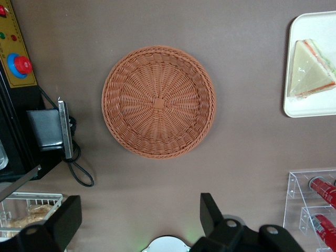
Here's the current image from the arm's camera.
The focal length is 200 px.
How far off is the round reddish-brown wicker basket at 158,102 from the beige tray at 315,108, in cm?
Roughly 44.8 cm
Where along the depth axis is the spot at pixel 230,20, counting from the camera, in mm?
Roughly 519 mm
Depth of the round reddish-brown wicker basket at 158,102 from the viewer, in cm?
Roughly 56.5 cm
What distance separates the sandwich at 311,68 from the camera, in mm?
Roughly 526 mm
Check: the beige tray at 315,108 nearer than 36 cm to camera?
No
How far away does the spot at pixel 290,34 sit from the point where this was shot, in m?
Roughly 0.523 m
